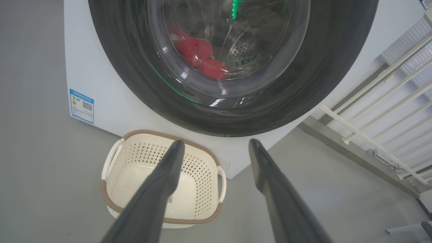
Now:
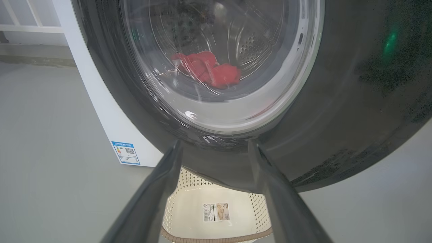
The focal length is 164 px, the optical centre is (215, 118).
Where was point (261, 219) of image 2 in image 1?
[201, 209]
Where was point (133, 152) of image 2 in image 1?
[90, 108]
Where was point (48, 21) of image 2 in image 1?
out of view
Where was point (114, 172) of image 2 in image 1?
[60, 123]
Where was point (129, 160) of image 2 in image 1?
[81, 115]
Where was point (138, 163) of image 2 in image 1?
[91, 122]
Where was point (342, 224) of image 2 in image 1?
[264, 228]
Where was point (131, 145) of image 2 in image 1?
[92, 101]
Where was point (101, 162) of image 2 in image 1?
[46, 107]
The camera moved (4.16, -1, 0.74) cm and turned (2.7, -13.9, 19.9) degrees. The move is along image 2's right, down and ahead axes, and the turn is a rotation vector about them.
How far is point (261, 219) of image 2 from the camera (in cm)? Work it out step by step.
Match in image 1: (201, 209)
Lens distortion: small
Corrected for the turn = (201, 209) rotated by (-2.7, 13.9, -19.9) degrees = (276, 215)
Shift in x = 276 - 261 = 15 px
Pixels from centre = 276 - 215 = 61 px
Depth = (focal length × move right - pixels from centre × move ahead) / shift = (164 × 4.16 - 61 × 0.74) / 15 = (682.24 - 45.14) / 15 = 637.1 / 15 = 42.5 cm
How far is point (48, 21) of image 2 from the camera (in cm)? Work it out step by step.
Match in image 1: out of view, so can't triangulate
Depth ≈ 85.9 cm
